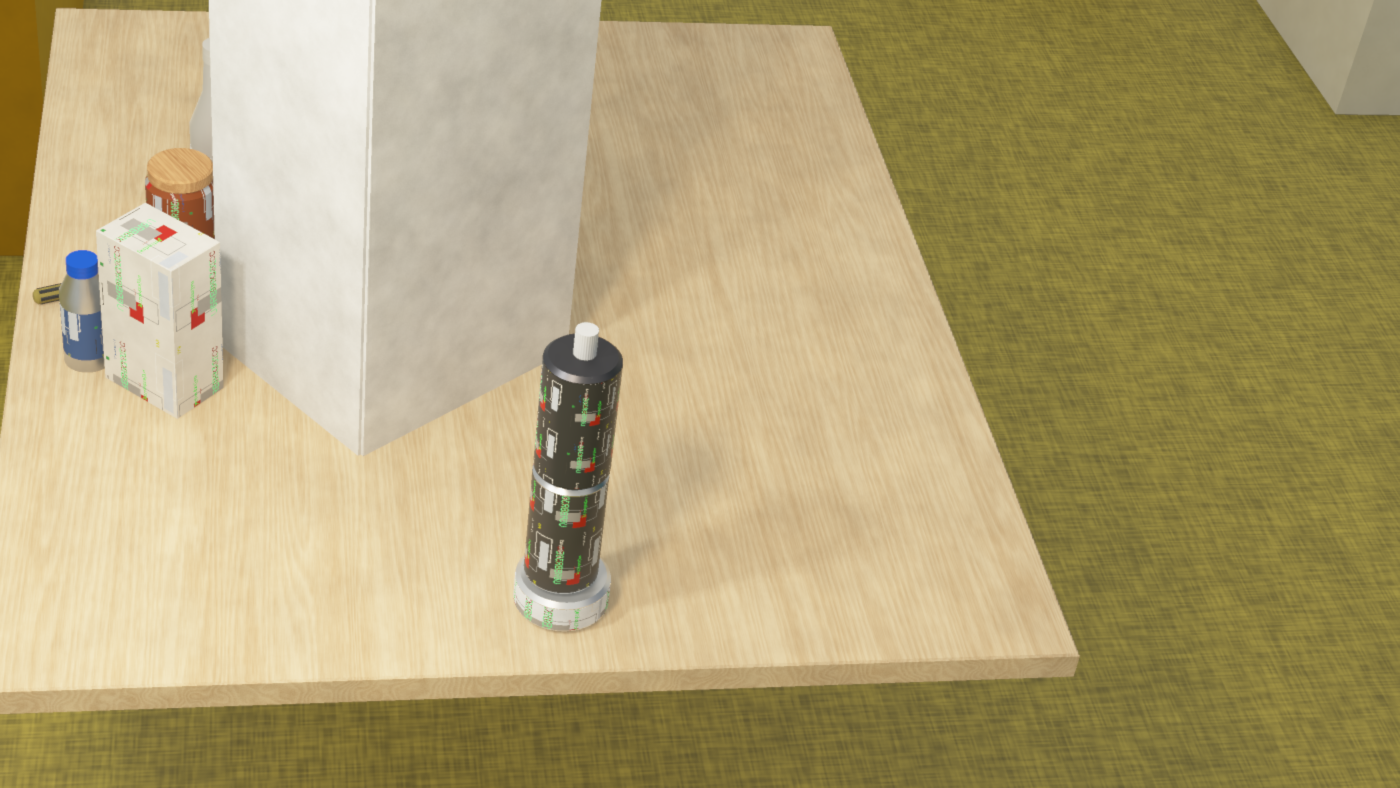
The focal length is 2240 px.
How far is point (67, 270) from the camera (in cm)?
211.2
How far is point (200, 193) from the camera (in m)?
2.218
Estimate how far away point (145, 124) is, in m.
2.520
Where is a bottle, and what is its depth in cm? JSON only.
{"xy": [82, 313], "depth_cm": 212.6}
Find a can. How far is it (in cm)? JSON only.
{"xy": [577, 414], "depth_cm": 182.2}
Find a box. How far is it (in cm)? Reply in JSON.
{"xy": [161, 309], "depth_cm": 206.1}
